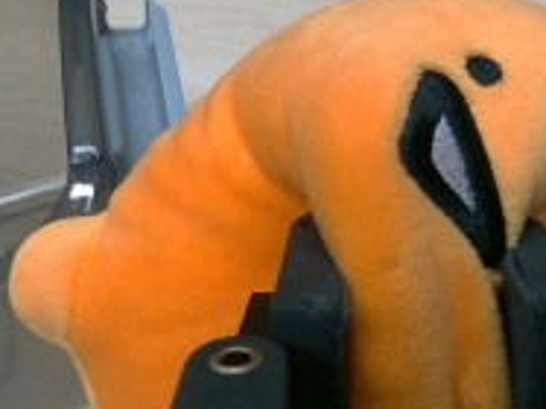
Distance of the plush at (369, 159) from the lens? Answer: 7.9 cm
Say how much deeper point (185, 54) sits than point (340, 238). Answer: 31.8 cm
Need the farther of point (153, 343) and point (462, 27) from the camera. Answer: point (153, 343)
Depth estimate for point (491, 349), please. Answer: 7.7 cm
Please estimate how far point (462, 27) lies from the plush at (369, 159). Answer: 2.5 cm
Find out if point (451, 235) is farther than 12 cm from the camera Answer: no
Taking depth into account, what's the distance between point (451, 235) and point (340, 238)? Answer: 1.4 cm
